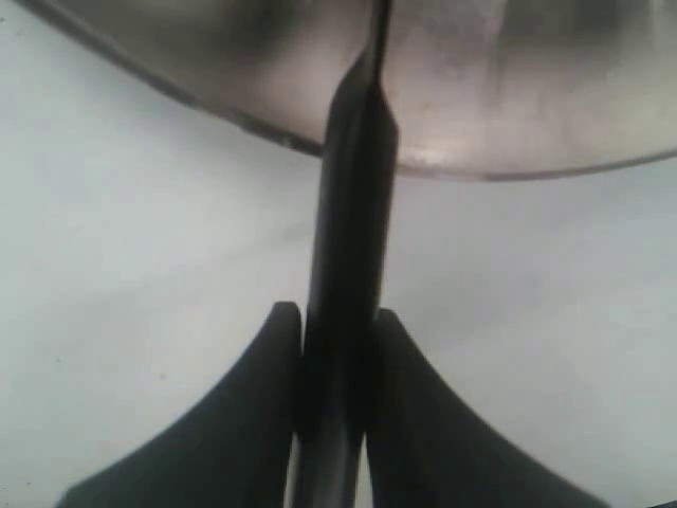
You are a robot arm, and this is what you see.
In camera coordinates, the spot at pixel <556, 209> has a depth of 15.8 centimetres.
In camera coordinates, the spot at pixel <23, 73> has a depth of 10.0 centimetres.
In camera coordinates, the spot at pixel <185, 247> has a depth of 13.8 centimetres.
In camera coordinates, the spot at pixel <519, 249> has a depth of 16.6 centimetres.
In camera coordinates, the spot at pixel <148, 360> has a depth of 16.5 centimetres.
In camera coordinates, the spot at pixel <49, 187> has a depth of 11.8 centimetres.
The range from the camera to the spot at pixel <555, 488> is 6.0 centimetres.
